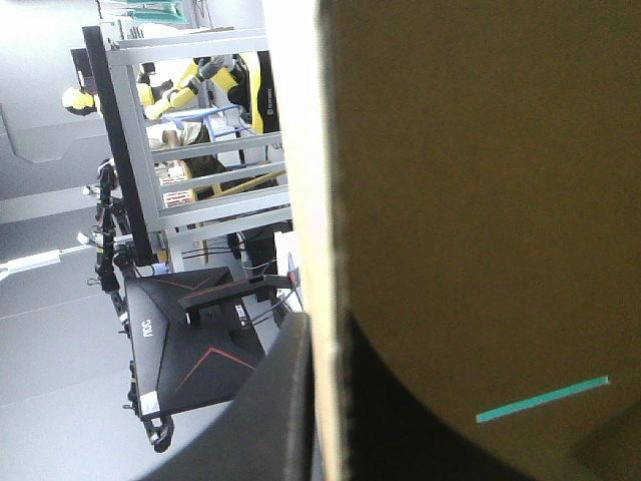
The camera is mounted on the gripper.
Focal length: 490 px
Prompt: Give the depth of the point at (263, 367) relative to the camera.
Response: 9.0 cm

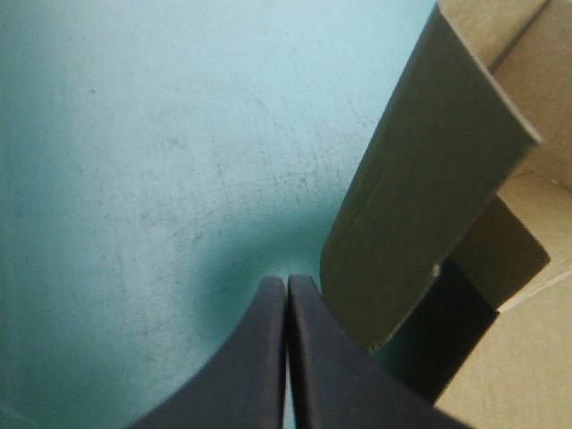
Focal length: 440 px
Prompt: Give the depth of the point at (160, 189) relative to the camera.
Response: 34.8 cm

